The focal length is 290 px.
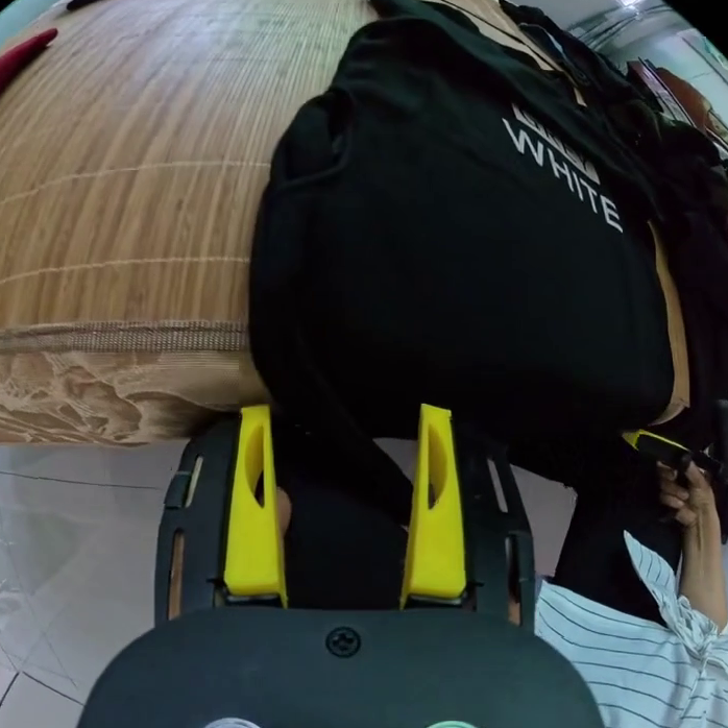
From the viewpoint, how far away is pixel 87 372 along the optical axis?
15.5 cm

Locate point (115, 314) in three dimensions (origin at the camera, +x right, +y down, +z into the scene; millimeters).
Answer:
(-165, -41, 155)

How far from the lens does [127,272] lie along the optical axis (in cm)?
16.0

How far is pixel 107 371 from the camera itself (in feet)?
0.53

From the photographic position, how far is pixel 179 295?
171 mm

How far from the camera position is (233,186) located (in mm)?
190

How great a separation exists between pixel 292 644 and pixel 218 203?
244 mm

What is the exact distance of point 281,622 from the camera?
1.59 inches

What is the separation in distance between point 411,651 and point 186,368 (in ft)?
0.65

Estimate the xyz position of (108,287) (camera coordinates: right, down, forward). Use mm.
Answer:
(-173, -61, 154)

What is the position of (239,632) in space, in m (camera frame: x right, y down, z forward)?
(-0.024, 0.050, 0.037)

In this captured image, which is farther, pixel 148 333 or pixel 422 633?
pixel 148 333

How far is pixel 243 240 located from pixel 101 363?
0.13 m

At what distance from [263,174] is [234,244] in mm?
67

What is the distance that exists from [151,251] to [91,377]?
0.10 m

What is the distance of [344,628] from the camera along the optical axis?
0.134ft

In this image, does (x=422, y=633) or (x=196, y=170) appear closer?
(x=422, y=633)

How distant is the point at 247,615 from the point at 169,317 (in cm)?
18.4

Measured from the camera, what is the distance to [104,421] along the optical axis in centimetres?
18.4

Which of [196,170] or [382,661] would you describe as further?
[196,170]

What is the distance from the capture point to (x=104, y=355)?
0.15 metres
